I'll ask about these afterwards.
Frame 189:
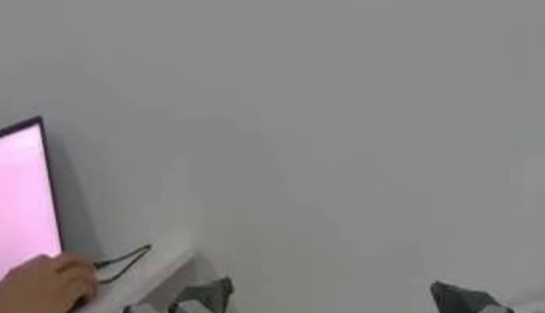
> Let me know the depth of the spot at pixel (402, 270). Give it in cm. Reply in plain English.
The spot at pixel (402, 270) sits about 70.7 centimeters away.
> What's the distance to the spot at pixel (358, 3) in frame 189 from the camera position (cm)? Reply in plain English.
That's 67.6 centimeters.
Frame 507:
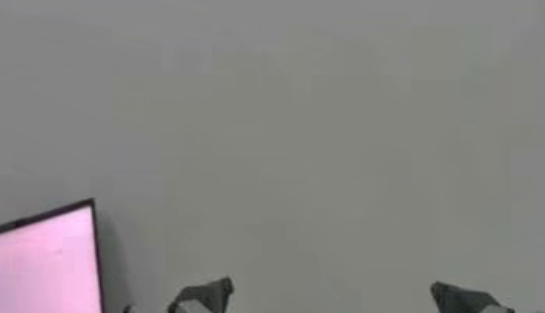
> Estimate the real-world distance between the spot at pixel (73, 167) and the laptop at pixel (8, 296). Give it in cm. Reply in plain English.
Looks like 22.5 centimeters.
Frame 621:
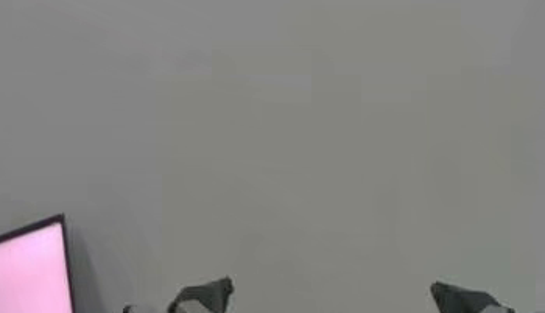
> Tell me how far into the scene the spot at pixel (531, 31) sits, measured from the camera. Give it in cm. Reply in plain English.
I'd say 63.0 centimeters.
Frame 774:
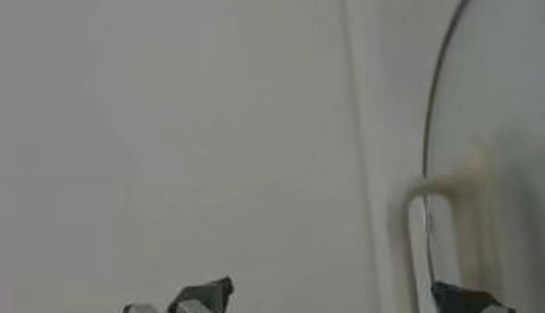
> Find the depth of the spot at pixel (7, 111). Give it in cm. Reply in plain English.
58.9 centimeters from the camera.
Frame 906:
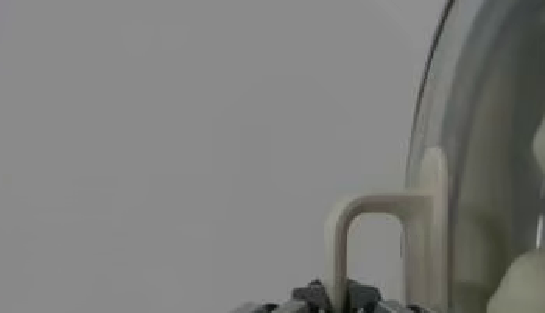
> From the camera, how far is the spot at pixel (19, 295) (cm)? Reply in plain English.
Looks like 51.7 centimeters.
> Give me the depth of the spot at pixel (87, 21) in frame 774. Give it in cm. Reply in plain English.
The depth is 60.2 centimeters.
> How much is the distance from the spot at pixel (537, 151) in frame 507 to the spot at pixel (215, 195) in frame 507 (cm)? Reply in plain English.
It comes to 45.0 centimeters.
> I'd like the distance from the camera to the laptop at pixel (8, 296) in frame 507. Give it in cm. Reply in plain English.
83.4 centimeters or so.
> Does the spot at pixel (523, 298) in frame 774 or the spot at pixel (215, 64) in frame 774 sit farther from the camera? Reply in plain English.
It would be the spot at pixel (215, 64) in frame 774.
